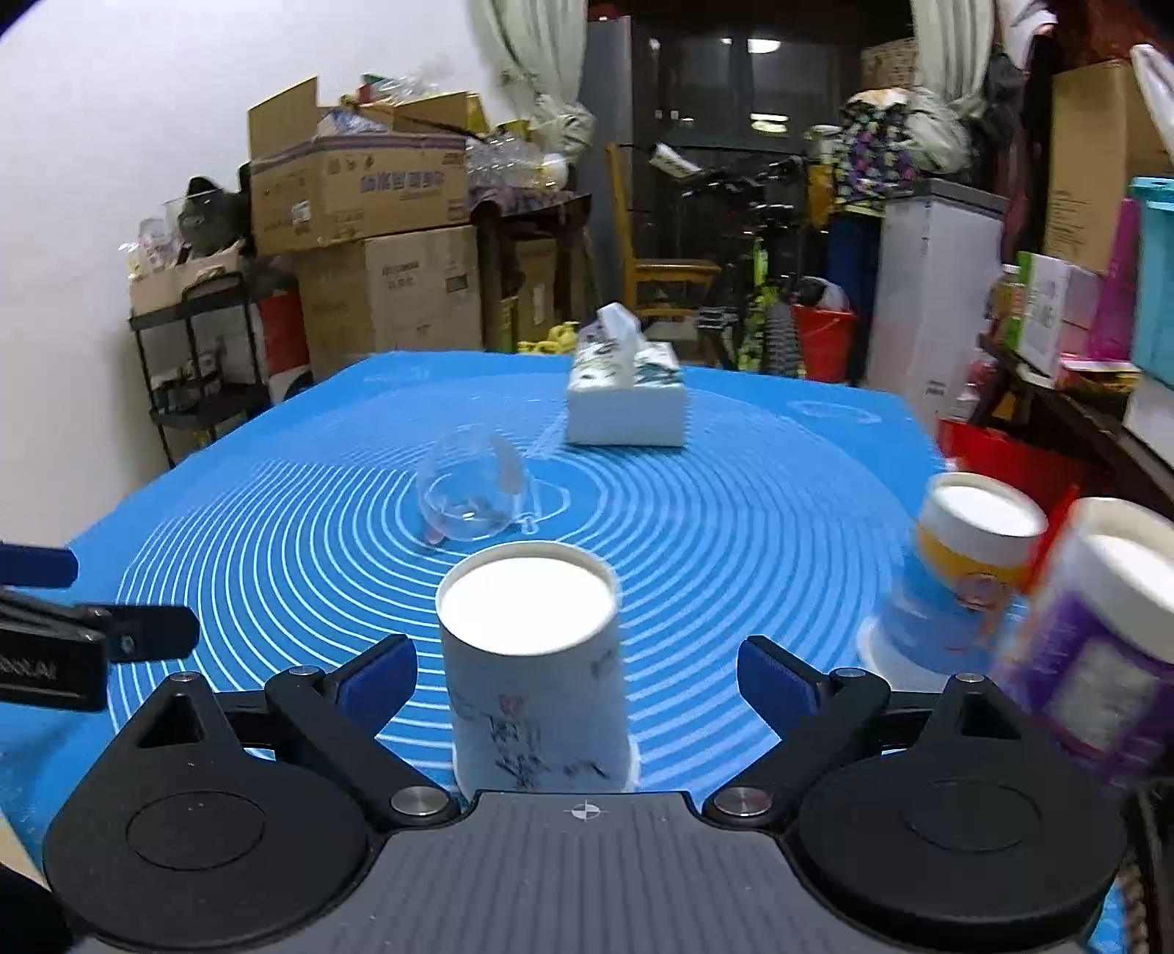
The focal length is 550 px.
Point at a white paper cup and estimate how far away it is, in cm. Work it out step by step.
Location: (527, 614)
Edges: (446, 679), (620, 661)
Size in pixels = √((620 − 446)² + (679 − 661)²) = 175 px
Real size ≈ 4.9 cm
Distance = focal length × real size / size in pixels = 550 × 4.9 / 175 = 15.4 cm
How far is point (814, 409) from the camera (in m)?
0.503
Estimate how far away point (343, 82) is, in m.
1.289
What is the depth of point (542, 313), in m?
1.772
